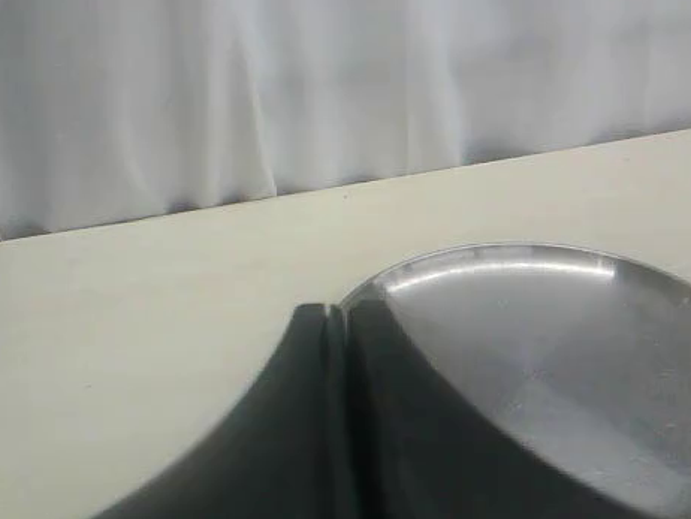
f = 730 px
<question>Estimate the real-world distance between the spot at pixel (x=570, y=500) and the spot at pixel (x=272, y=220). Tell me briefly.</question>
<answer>About 597 mm apart.</answer>
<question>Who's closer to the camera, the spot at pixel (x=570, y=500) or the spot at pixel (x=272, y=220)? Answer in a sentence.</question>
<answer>That's the spot at pixel (x=570, y=500).</answer>
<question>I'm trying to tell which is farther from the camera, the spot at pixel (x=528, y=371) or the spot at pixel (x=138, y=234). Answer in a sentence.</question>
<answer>The spot at pixel (x=138, y=234) sits farther back.</answer>
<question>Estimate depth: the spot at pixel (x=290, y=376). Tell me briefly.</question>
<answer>Roughly 92 mm from the viewpoint.</answer>
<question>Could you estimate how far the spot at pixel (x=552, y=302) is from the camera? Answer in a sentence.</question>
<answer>It's about 493 mm away.</answer>
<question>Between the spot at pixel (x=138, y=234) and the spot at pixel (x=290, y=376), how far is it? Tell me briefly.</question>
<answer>approx 592 mm</answer>
